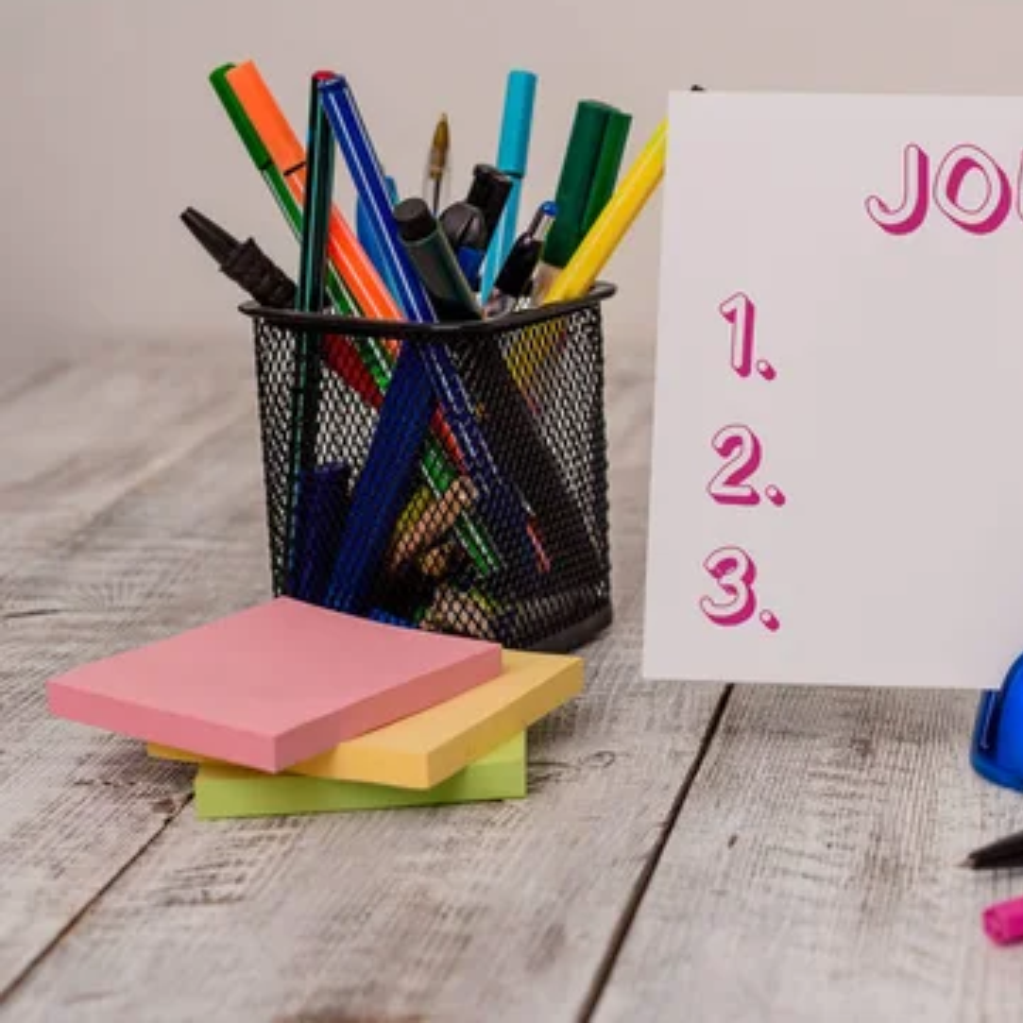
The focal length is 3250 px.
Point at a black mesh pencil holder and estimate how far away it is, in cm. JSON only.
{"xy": [440, 468], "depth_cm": 95.0}
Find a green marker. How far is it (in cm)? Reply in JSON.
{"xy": [349, 307], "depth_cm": 96.1}
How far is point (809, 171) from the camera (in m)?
0.894
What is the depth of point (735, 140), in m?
0.894
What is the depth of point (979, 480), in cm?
89.4
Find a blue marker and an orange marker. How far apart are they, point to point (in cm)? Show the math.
Blue marker: at (440, 378), depth ≈ 93.7 cm
Orange marker: at (296, 182), depth ≈ 97.0 cm
Difference across the image ≈ 7.6 cm
Depth difference = 97.0 - 93.7 = 3.3 cm
Distance = √(difference across the image² + depth difference²) = √(7.6² + 3.3²) = 8.3 cm
